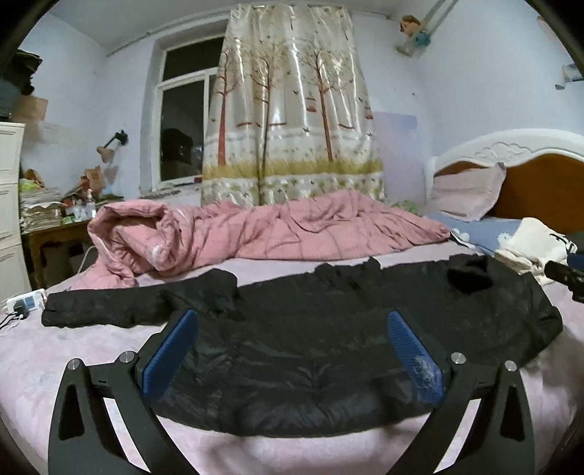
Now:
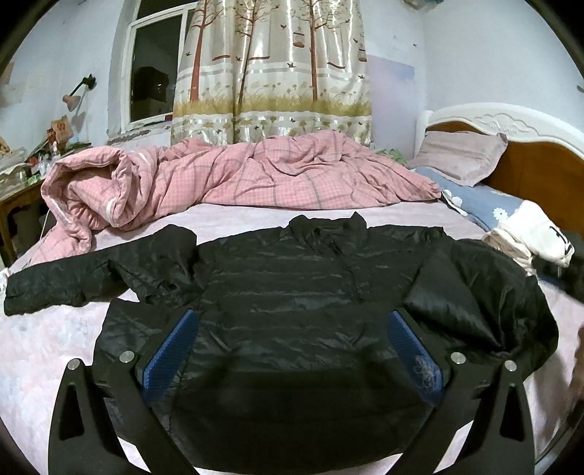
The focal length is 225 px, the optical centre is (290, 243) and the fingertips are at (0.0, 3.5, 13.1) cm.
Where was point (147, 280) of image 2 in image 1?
[197, 306]
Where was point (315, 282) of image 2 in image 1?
[337, 309]
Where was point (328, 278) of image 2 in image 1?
[348, 306]
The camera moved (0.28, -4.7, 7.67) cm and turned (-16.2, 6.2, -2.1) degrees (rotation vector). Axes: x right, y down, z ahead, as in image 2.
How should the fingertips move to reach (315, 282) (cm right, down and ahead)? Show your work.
Same point in image 1: (337, 309)
Lens distortion: too large to triangulate
Depth ≈ 29.6 cm
Right of the camera = (x - centre x) * depth / focal length = (315 - 290) * 29.6 / 225 = 3.3 cm
Down from the camera = (y - centre y) * depth / focal length = (282 - 243) * 29.6 / 225 = 5.1 cm
From the fingertips = (right, down, depth) - fingertips = (3.3, 5.1, 29.6) - (0.0, 3.5, 13.1) = (3.3, 1.6, 16.5) cm
Between the fingers? no
